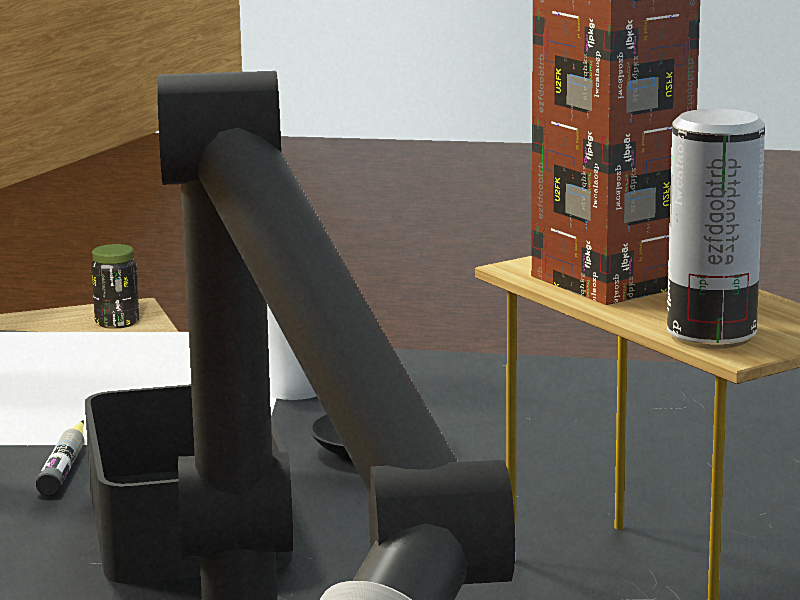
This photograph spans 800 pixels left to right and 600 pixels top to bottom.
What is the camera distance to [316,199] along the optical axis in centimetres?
556.0

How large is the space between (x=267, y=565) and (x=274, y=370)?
19.65 inches

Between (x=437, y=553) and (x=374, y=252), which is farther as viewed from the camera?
(x=374, y=252)

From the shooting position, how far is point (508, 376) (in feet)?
4.412

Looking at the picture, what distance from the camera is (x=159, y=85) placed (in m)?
1.098

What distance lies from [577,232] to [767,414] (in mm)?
453

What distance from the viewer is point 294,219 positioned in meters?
1.061

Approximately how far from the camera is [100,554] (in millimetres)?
1407

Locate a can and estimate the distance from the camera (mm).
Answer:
[715, 227], 1145 mm

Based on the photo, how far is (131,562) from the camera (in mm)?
1356

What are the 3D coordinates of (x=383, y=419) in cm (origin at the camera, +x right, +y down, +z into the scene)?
(-0.8, 6.0, 99.8)

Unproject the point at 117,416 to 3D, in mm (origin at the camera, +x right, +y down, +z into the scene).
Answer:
(-216, 89, 1522)

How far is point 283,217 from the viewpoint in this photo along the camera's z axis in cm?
106.1

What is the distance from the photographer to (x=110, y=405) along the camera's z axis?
59.77 inches

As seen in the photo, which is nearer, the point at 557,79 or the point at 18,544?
the point at 557,79

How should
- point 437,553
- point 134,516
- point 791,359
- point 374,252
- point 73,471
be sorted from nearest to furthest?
point 437,553 < point 791,359 < point 134,516 < point 73,471 < point 374,252

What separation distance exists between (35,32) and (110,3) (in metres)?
0.383

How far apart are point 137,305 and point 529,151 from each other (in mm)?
3234
